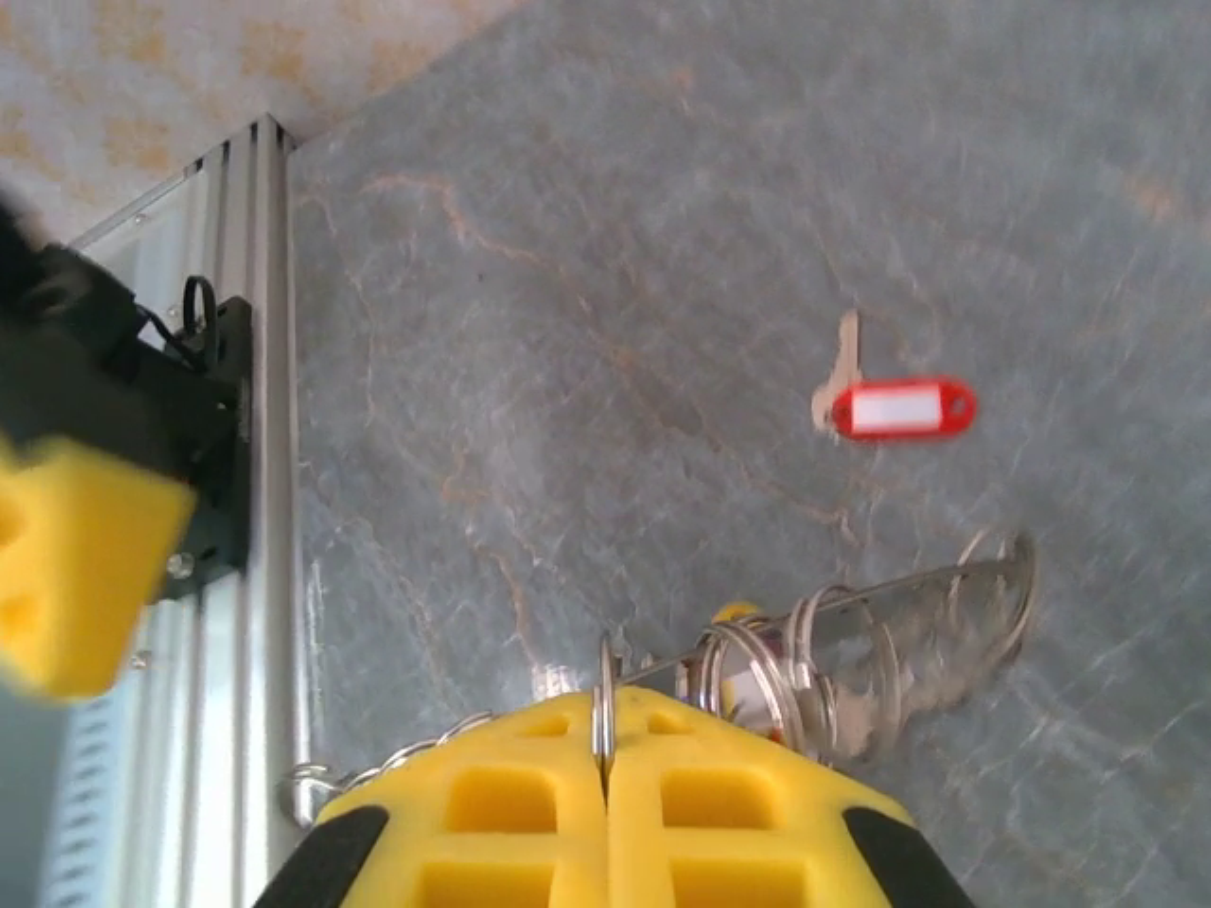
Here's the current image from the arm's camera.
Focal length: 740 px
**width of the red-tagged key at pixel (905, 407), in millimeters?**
23 millimeters.

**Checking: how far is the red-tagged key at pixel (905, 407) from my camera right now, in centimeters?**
26.5 centimeters.

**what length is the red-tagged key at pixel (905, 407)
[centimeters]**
4.9 centimeters.

